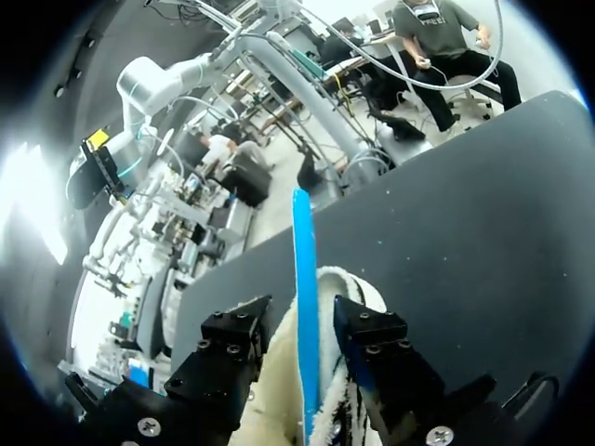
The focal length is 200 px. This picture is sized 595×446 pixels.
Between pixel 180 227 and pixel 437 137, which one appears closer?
pixel 437 137

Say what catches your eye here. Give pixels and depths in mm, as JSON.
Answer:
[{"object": "thin blue strip", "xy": [304, 261], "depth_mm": 110}]

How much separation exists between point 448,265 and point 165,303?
129.5 cm

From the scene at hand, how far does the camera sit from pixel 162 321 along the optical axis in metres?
0.833

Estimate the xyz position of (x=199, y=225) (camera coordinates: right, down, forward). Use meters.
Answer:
(-1.258, -0.037, 2.151)

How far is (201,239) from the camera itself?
2.166 meters

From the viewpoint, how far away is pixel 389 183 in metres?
0.231

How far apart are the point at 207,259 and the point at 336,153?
2.130 meters

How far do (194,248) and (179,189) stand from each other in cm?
114.4

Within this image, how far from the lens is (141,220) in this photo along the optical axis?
1.340 metres

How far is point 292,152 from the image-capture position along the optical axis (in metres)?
2.479

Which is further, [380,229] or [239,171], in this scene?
[239,171]

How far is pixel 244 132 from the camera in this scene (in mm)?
3137

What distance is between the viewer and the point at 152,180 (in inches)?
54.44

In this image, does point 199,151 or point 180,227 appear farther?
point 180,227

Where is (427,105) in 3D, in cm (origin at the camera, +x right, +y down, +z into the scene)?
(75.9, -75.5, 85.1)

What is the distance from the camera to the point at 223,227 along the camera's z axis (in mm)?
1835
